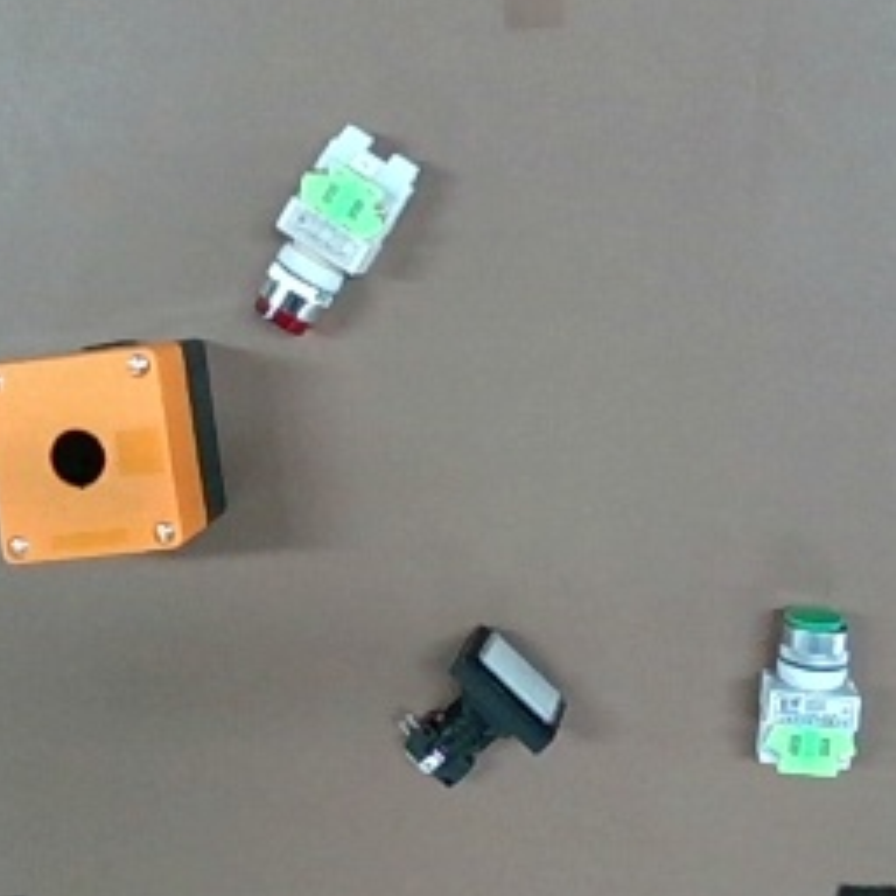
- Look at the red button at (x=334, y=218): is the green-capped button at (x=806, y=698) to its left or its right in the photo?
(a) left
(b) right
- b
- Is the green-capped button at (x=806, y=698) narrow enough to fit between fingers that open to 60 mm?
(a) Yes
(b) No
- a
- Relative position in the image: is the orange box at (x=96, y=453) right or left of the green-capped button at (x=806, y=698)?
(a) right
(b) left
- b
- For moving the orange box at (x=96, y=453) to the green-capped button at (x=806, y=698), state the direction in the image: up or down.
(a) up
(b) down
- b
